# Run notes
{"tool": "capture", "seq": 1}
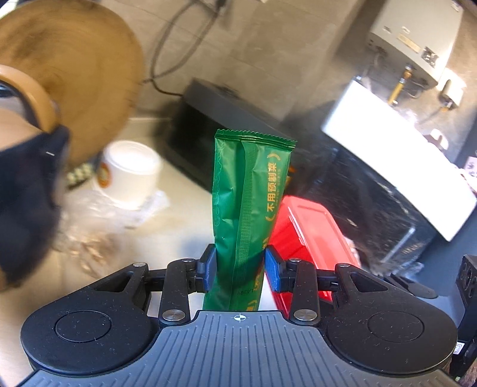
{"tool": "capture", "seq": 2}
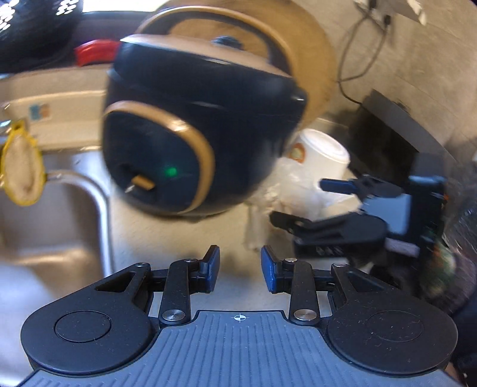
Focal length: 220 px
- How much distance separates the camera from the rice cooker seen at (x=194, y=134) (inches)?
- approx. 6 inches
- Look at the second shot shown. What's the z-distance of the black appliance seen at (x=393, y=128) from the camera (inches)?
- approx. 17 inches
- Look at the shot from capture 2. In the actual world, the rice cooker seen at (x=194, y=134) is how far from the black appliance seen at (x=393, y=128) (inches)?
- approx. 19 inches
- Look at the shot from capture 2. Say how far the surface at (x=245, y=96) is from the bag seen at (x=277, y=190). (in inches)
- approx. 7 inches
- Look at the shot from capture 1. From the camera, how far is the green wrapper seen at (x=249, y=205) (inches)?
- approx. 5 inches
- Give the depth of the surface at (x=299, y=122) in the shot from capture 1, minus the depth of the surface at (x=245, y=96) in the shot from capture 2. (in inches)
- 29 inches
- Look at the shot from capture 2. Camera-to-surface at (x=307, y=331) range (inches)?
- approx. 2 inches
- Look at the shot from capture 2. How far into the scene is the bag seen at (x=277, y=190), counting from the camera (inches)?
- approx. 12 inches
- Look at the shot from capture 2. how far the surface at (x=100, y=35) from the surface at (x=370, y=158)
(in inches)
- approx. 27 inches
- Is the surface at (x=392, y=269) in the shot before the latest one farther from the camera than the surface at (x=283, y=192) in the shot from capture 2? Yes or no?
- yes
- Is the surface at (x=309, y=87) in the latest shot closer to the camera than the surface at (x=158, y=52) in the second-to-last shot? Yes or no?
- yes
